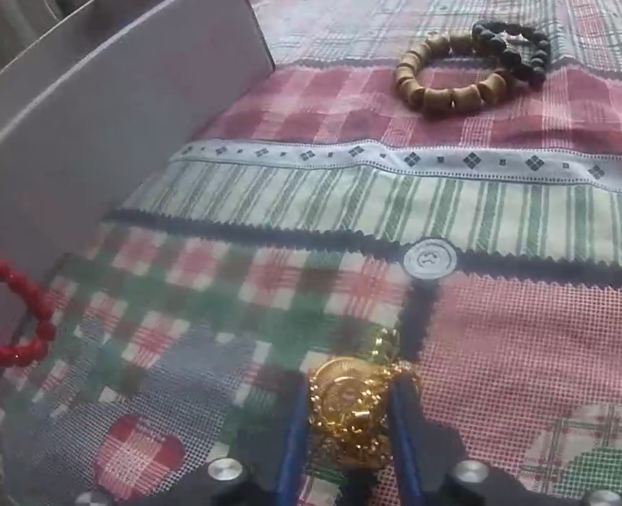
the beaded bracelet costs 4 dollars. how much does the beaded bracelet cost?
it costs 4 dollars.

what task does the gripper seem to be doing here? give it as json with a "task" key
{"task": "picking up or placing gold-colored jewelry"}

Camera-to-point <336, 419> range? Tell me briefly.
Roughly 113 mm.

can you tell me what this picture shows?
a gripper is at a bunch of gold-colored jewelry over a patchwork-style cloth, with beaded bracelets and a pale box-like object around it.

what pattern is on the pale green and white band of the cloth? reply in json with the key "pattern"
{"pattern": "stripes"}

Could you figure out which of point <262, 165> and point <141, 404> is farther away? Answer in a sentence.
Point <262, 165> is further away.

